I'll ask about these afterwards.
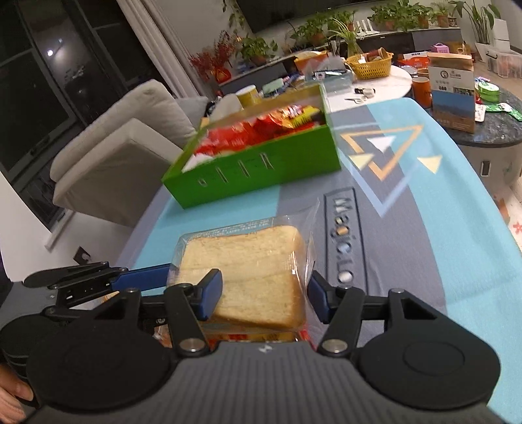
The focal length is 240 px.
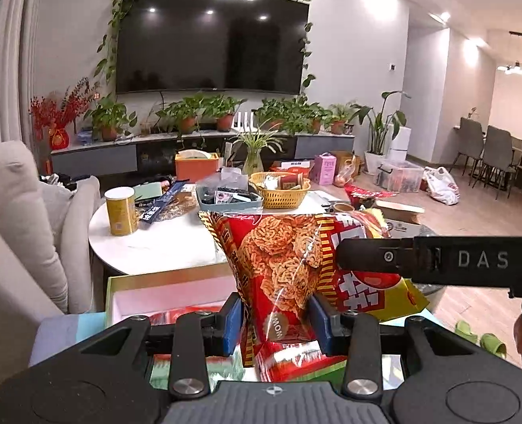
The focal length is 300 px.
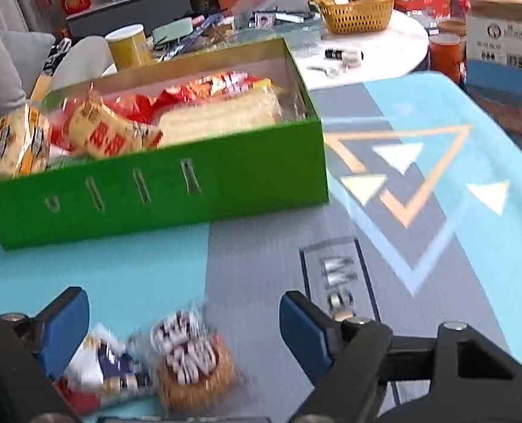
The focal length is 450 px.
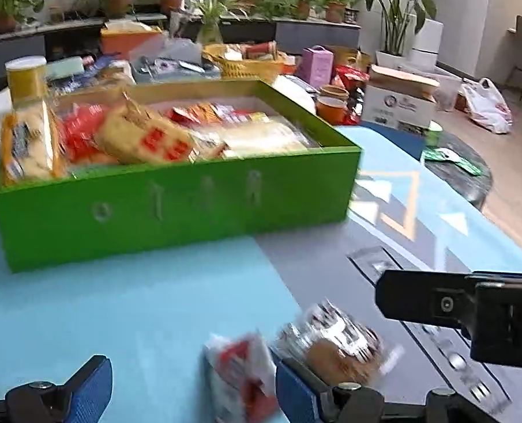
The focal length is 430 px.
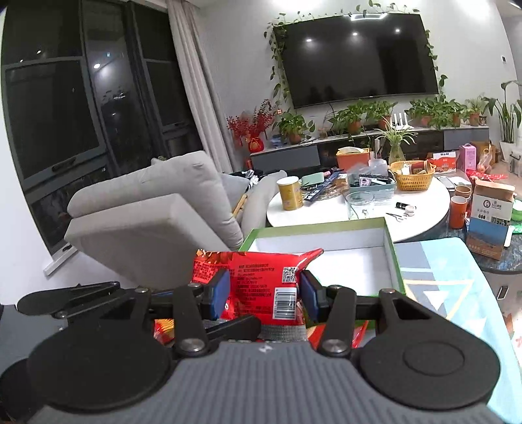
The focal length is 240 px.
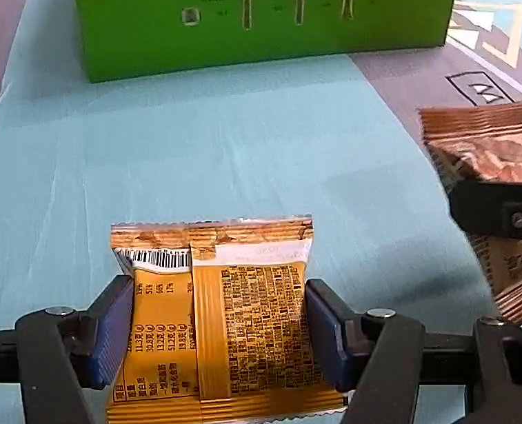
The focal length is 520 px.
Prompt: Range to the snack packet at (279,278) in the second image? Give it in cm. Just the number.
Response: 14.0

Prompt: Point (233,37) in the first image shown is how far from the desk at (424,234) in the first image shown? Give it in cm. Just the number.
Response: 253.4

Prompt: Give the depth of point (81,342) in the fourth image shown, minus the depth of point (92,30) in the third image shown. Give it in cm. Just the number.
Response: -191.4

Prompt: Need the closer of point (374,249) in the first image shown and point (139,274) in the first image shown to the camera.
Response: point (139,274) in the first image shown

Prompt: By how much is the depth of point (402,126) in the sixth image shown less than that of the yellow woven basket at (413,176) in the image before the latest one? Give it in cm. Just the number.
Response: 47.2

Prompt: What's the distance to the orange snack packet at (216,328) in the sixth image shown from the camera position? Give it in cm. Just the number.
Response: 14.4

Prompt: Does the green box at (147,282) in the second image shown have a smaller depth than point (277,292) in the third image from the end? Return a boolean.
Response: False

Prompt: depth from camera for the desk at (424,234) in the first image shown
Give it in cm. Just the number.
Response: 19.3

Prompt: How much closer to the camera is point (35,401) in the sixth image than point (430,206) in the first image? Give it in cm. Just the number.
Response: 14.0

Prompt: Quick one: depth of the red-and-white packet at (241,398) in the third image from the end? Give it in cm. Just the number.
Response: 18.4

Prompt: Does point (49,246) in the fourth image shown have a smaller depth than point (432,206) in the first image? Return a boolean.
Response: False

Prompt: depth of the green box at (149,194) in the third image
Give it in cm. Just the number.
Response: 30.8

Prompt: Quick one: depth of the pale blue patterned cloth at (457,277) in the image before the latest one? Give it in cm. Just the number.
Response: 30.0

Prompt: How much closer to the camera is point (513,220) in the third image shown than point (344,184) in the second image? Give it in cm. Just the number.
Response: 235.8

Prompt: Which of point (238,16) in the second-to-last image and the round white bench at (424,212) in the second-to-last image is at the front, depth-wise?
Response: round white bench at (424,212) in the second-to-last image

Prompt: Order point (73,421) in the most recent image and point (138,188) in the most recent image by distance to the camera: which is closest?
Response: point (73,421) in the most recent image

